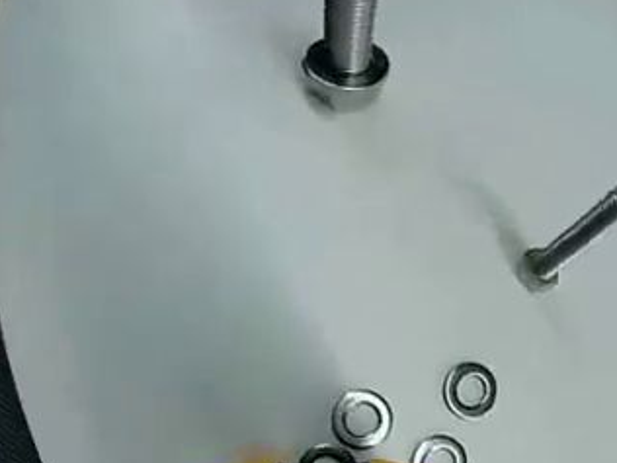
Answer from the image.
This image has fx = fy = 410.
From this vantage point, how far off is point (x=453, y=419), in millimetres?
approximately 121 millimetres
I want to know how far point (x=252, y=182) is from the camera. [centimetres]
approximately 16.0 centimetres
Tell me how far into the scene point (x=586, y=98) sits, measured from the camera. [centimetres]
approximately 18.6 centimetres
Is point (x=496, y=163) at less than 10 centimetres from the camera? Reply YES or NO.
NO
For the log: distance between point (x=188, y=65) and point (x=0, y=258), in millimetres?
approximately 130 millimetres
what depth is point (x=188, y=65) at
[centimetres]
approximately 19.2 centimetres
